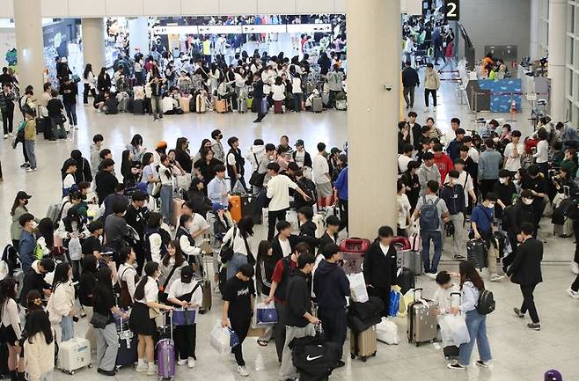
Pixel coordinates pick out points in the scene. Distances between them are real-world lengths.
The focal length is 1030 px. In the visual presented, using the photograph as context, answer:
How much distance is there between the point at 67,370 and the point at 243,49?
2929cm

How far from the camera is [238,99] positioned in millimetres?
29531

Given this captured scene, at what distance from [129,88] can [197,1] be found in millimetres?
3399

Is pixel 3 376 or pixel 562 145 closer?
pixel 3 376

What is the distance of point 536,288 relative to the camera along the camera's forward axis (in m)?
14.2

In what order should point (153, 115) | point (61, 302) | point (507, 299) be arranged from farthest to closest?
point (153, 115) → point (507, 299) → point (61, 302)

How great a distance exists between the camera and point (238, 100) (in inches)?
1163

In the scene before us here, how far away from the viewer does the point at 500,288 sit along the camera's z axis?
46.6 feet

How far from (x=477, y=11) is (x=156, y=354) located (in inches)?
1197

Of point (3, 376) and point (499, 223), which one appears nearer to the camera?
point (3, 376)

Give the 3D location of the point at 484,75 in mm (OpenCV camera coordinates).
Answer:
(6039, -3572, 31812)

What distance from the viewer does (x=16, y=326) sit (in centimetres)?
1101

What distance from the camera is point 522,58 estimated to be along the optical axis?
38.8m

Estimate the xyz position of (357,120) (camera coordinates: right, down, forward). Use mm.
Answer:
(961, -979, 14461)

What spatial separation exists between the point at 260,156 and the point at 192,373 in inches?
279

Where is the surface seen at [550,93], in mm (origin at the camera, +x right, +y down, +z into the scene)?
(6373, -2364, 25078)

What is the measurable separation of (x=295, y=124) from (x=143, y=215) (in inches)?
511

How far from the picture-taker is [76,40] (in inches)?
1726

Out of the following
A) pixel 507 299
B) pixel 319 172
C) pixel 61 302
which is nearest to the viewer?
pixel 61 302

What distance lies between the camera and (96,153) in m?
18.9

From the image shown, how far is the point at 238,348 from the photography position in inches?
450

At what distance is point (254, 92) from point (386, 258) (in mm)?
16246

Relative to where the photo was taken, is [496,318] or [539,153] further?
[539,153]
